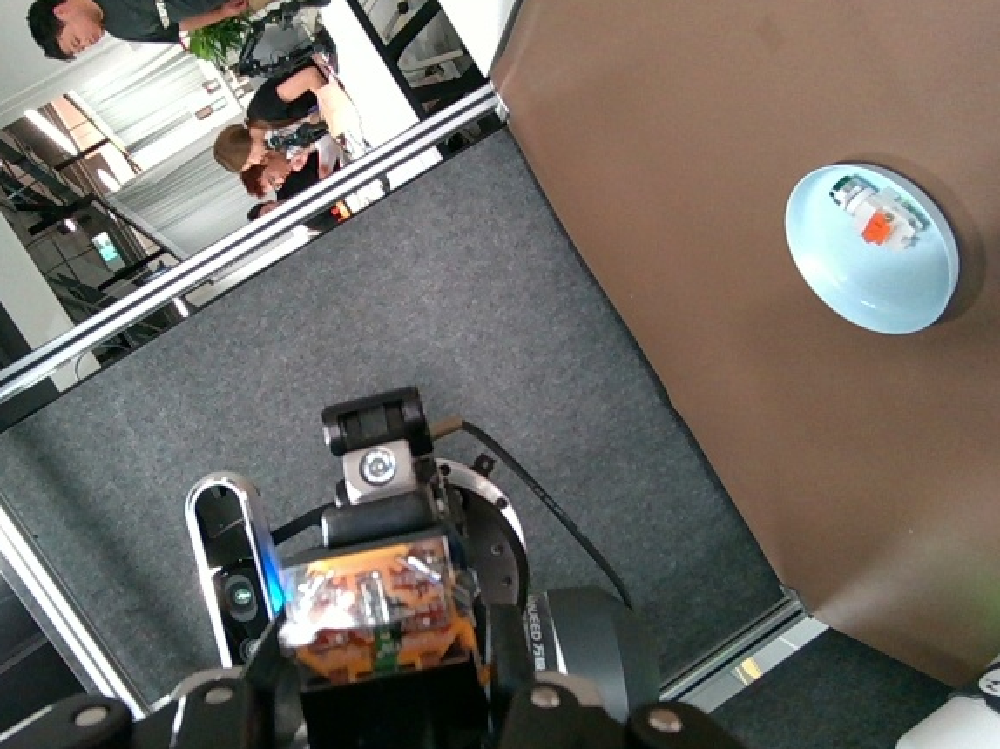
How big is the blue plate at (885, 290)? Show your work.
Actual span ≈ 18.0 cm
Edges: (804, 178), (939, 313)
Span in the image = √((939 − 804)² + (313 − 178)²) = 191 px
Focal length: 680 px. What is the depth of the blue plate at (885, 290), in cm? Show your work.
Depth = focal length × actual span / span in the image = 680 × 18.0 / 191 = 64.1 cm
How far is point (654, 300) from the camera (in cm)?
116.4
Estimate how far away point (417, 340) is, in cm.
133.7
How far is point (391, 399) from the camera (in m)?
0.215
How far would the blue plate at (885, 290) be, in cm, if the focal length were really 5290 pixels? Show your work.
Depth = focal length × actual span / span in the image = 5290 × 18.0 / 191 = 498.5 cm
